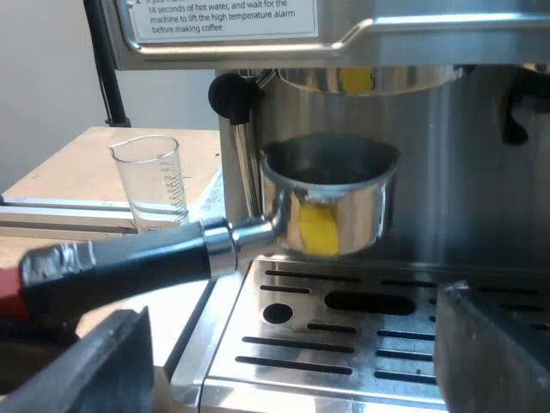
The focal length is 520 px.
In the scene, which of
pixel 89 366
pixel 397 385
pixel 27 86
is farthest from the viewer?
pixel 27 86

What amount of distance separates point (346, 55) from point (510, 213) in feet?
0.63

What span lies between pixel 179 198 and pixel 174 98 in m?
0.70

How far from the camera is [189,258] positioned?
216 millimetres

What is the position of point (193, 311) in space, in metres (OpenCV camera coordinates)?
(-0.059, 0.063, 0.346)

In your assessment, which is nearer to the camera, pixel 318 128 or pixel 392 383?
pixel 392 383

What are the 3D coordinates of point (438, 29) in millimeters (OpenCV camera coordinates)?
(52, -62, 177)

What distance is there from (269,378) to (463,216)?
0.518 feet

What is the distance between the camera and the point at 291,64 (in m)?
0.19

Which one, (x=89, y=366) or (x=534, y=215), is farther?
(x=534, y=215)

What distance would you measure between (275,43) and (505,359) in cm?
13.9

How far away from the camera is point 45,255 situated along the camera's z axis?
0.21 metres

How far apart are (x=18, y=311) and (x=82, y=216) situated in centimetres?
32.8

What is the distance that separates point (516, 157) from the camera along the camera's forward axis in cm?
30.9

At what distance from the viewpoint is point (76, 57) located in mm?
1035

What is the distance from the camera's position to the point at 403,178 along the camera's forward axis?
32.9cm

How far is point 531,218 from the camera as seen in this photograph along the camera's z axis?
0.33m

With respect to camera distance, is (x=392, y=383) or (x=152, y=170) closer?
(x=392, y=383)

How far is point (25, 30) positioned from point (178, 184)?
0.80 meters

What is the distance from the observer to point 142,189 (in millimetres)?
419

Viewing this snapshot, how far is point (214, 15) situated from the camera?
18.8cm

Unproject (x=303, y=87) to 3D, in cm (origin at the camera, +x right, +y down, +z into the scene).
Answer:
(0.9, -5.5, 22.3)

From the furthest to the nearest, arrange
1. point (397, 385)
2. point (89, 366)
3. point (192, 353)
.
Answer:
1. point (192, 353)
2. point (397, 385)
3. point (89, 366)
